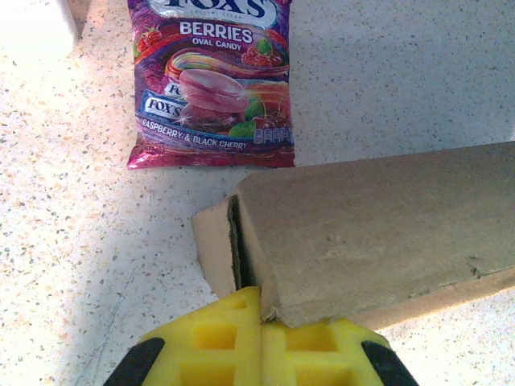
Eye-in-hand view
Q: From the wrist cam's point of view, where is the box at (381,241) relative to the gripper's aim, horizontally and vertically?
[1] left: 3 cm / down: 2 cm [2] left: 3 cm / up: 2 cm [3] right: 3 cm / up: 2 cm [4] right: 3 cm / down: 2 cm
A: [3]
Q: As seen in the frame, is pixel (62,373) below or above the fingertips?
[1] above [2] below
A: [2]
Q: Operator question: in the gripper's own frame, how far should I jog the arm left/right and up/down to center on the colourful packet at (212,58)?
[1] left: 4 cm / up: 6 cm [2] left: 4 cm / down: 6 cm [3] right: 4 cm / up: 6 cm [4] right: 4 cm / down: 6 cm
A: [1]
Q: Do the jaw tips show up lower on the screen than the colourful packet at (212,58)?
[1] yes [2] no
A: [1]
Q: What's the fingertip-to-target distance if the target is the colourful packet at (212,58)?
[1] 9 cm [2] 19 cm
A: [2]
